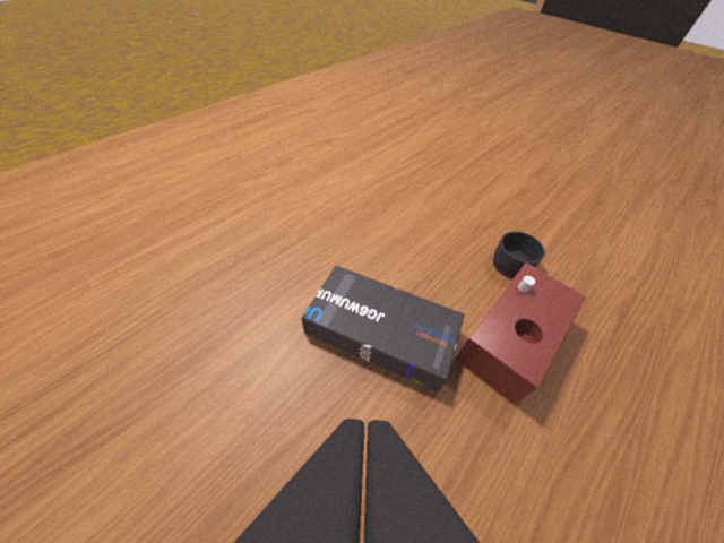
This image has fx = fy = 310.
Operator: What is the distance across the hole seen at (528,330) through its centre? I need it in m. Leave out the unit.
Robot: 0.018
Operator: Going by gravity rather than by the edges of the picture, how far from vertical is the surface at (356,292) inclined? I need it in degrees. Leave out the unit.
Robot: 90
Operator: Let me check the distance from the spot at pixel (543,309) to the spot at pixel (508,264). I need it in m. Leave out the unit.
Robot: 0.056
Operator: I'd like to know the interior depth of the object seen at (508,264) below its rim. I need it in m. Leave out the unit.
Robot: 0.018
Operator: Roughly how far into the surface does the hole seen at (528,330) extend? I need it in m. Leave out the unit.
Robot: 0.013
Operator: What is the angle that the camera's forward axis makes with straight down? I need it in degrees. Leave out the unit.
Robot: 38
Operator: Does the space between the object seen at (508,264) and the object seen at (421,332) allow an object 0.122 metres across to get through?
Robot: No.
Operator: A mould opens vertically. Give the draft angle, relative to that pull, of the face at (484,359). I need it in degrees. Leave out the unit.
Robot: 0
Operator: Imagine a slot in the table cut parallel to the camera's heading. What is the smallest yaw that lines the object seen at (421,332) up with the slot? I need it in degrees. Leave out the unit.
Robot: 70
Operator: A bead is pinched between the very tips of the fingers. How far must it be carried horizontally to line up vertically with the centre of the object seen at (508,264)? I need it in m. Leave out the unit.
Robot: 0.209
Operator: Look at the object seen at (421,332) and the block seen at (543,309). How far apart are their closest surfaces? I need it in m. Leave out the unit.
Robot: 0.005
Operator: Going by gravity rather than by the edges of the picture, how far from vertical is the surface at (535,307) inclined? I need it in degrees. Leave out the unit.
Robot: 90
